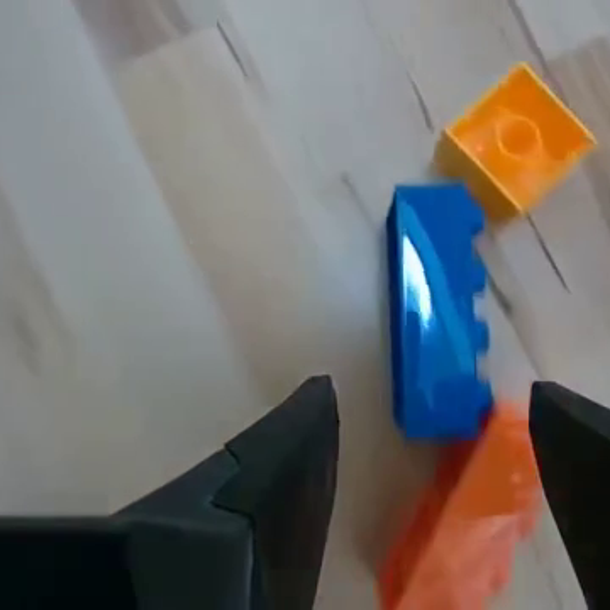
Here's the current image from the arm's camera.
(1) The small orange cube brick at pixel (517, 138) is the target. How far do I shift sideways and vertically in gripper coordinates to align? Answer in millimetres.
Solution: right 27 millimetres, then up 45 millimetres
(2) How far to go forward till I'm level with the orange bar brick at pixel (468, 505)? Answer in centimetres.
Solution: roughly 1.7 centimetres
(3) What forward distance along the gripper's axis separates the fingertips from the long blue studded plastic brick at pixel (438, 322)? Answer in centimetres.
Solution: roughly 3.7 centimetres
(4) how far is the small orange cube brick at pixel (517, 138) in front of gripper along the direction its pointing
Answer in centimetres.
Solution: roughly 7.3 centimetres
